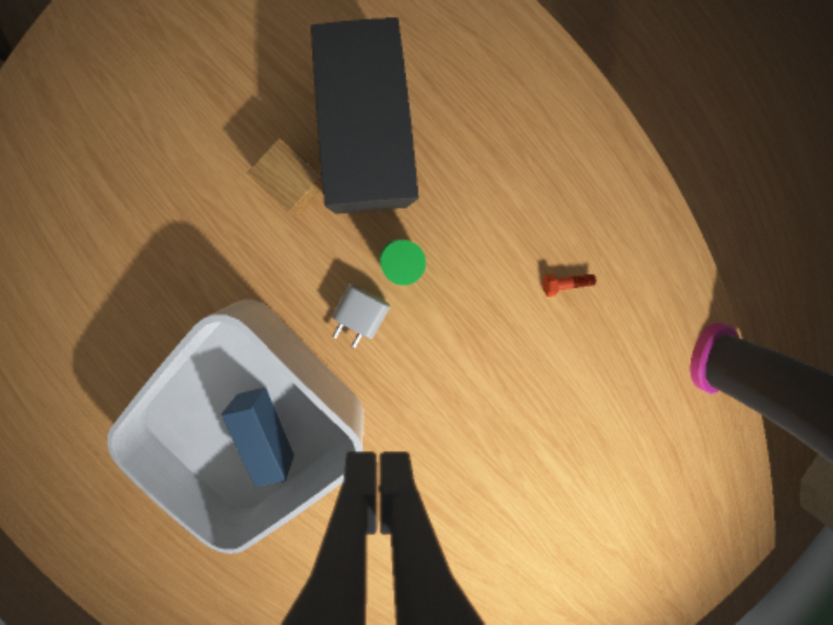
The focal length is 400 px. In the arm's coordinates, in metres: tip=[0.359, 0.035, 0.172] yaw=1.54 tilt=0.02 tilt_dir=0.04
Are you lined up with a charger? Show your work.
Charger: at (360, 313)
Spot straight below the gripper: (373, 311)
Gap right in the image ≈ -0.011 m
Gap up in the image ≈ -0.001 m
Image right, in the arm's axes = (cos(yaw), sin(yaw)) = (cos(1.54), sin(1.54)) = (0.031, 1.000)
Image up, in the arm's axes = (-sin(yaw), cos(yaw)) = (-1.000, 0.031)
Move = gap right × image right + gap up × image up = -0.011 × (0.031, 1.000) + (-0.001) × (-1.000, 0.031) = (0.001, -0.011) m
Target = tip + move = (0.359, 0.035) + (0.001, -0.011) = (0.360, 0.024) m
Distance to move = √(0.001² + (-0.011)²) = 0.011 m
Lined up (within 0.02 m)? 0.011 < 0.02, so yes
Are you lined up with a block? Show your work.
Block: at (287, 177)
Spot straight below the gripper: (373, 311)
Gap right in the image ≈ -0.068 m
Gap up in the image ≈ 0.111 m
Image right, in the arm's axes = (cos(yaw), sin(yaw)) = (cos(1.54), sin(1.54)) = (0.031, 1.000)
Image up, in the arm's axes = (-sin(yaw), cos(yaw)) = (-1.000, 0.031)
Move = gap right × image right + gap up × image up = -0.068 × (0.031, 1.000) + 0.111 × (-1.000, 0.031) = (-0.113, -0.065) m
Target = tip + move = (0.359, 0.035) + (-0.113, -0.065) = (0.246, -0.030) m
Distance to move = √((-0.113)² + (-0.065)²) = 0.130 m
Lined up (within 0.02 m)? 0.130 ≥ 0.02, so no
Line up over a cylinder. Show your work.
Cylinder: at (403, 261)
Spot straight below the gripper: (373, 311)
Gap right in the image ≈ 0.024 m
Gap up in the image ≈ 0.045 m
Image right, in the arm's axes = (cos(yaw), sin(yaw)) = (cos(1.54), sin(1.54)) = (0.031, 1.000)
Image up, in the arm's axes = (-sin(yaw), cos(yaw)) = (-1.000, 0.031)
Move = gap right × image right + gap up × image up = 0.024 × (0.031, 1.000) + 0.045 × (-1.000, 0.031) = (-0.044, 0.025) m
Target = tip + move = (0.359, 0.035) + (-0.044, 0.025) = (0.315, 0.060) m
Distance to move = √((-0.044)² + 0.025²) = 0.051 m
Already lined up (within 0.02 m)? 0.051 ≥ 0.02, so no
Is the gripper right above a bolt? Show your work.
Bolt: at (566, 282)
Spot straight below the gripper: (373, 311)
Gap right in the image ≈ 0.183 m
Gap up in the image ≈ 0.028 m
Image right, in the arm's axes = (cos(yaw), sin(yaw)) = (cos(1.54), sin(1.54)) = (0.031, 1.000)
Image up, in the arm's axes = (-sin(yaw), cos(yaw)) = (-1.000, 0.031)
Move = gap right × image right + gap up × image up = 0.183 × (0.031, 1.000) + 0.028 × (-1.000, 0.031) = (-0.022, 0.184) m
Target = tip + move = (0.359, 0.035) + (-0.022, 0.184) = (0.337, 0.219) m
Distance to move = √((-0.022)² + 0.184²) = 0.185 m
Lined up (within 0.02 m)? 0.185 ≥ 0.02, so no
